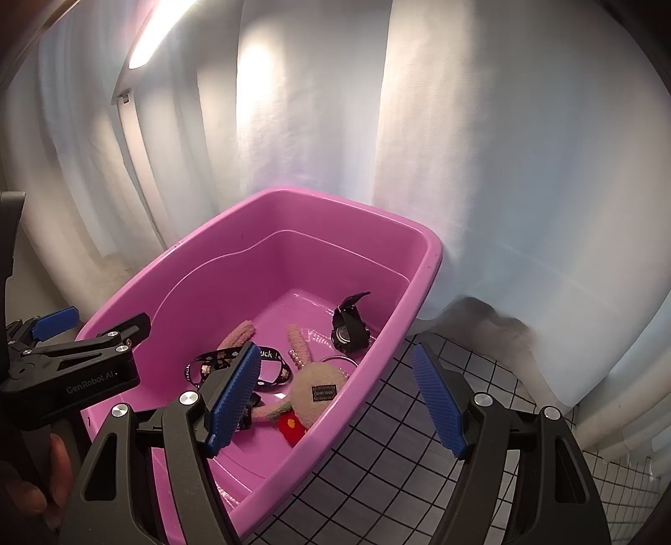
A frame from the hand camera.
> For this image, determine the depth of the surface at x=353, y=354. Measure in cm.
Around 35.4 centimetres.
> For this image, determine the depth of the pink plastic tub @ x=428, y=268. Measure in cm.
Around 20.9 centimetres.
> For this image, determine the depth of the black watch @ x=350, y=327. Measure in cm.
Around 32.5 centimetres.
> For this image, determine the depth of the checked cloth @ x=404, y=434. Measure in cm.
Around 27.6 centimetres.
